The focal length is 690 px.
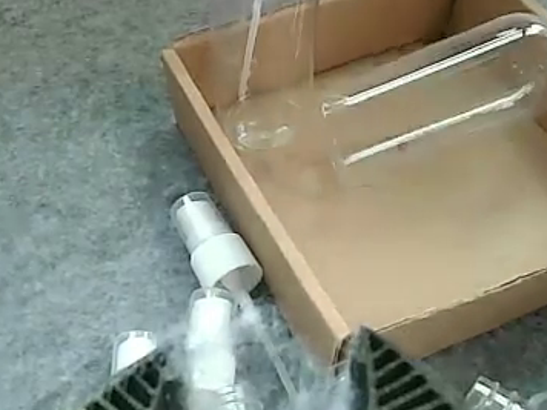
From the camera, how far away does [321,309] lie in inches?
8.27

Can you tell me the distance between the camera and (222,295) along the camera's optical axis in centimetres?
24.6

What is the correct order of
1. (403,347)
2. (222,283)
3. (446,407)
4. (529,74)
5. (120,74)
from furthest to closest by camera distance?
1. (120,74)
2. (529,74)
3. (222,283)
4. (403,347)
5. (446,407)

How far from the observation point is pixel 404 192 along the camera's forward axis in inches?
11.51

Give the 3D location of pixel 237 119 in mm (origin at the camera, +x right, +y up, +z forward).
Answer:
(-16, 38, 308)

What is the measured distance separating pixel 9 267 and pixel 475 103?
8.07 inches

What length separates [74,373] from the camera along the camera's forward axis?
0.238m

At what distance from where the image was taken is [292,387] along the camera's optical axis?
8.58 inches

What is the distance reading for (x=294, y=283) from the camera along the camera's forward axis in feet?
0.735

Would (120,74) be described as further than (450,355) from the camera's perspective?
Yes

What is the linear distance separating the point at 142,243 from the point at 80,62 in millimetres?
116

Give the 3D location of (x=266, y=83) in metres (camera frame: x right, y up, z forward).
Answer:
(-0.003, 0.049, 0.288)

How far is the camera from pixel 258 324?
24.2cm

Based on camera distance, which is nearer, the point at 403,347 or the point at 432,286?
the point at 403,347

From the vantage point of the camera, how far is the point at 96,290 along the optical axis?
26.0 centimetres

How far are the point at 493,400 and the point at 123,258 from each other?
144 millimetres
